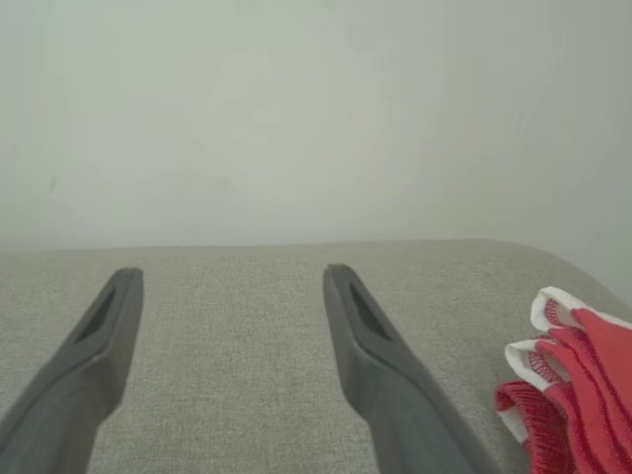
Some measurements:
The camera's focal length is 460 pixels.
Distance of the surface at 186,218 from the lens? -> Approximately 51.6cm.
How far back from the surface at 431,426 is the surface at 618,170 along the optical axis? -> Approximately 51.1cm.
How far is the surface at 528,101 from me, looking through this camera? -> Approximately 52.5cm.
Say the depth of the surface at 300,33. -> Approximately 45.7cm.
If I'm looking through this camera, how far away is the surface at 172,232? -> Approximately 52.0cm.
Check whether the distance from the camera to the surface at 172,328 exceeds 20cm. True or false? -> True.
